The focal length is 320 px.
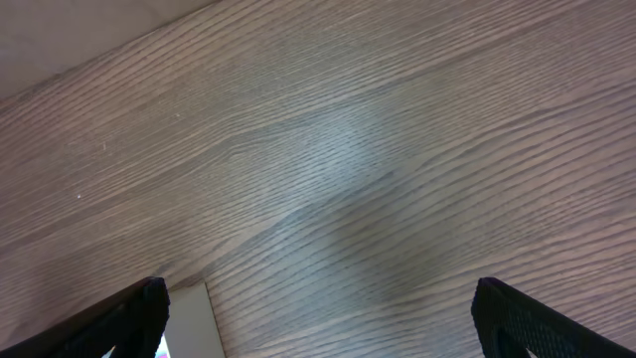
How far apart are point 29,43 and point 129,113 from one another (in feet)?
0.348

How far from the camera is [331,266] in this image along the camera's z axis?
0.338m

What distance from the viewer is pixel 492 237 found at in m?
0.324

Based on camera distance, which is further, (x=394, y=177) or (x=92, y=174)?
(x=92, y=174)

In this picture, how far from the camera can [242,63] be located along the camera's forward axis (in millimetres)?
357

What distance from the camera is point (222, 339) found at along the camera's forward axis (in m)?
0.346

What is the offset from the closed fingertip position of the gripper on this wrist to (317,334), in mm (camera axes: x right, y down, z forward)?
(3, 129, 241)

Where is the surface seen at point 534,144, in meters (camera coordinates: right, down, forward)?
(0.222, -0.033, 0.324)

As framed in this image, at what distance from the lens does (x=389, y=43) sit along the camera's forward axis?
13.47 inches

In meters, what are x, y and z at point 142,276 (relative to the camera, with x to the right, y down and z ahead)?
(-0.192, 0.111, 0.357)

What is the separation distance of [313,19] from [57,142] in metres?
0.329

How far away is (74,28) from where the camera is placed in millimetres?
323

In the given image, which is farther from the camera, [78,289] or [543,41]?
[78,289]

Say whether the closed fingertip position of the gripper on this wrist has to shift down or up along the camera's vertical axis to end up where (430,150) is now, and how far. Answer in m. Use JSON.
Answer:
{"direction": "up", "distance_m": 0.063}

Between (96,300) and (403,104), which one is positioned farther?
(96,300)

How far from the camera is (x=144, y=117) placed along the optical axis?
0.365 m

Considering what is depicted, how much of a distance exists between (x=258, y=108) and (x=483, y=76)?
0.782ft

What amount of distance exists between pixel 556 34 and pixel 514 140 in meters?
0.117

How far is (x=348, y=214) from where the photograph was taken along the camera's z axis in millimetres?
338

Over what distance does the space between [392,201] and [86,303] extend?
35.9cm

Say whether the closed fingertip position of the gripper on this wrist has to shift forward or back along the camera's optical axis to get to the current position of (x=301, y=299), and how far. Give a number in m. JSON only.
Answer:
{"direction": "forward", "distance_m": 0.244}

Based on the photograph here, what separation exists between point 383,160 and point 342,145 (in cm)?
4.5

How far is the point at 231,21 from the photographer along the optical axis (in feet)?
1.182

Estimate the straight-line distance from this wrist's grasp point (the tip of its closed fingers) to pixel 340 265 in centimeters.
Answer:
25.0

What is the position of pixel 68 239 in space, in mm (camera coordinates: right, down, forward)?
(-285, 71, 368)
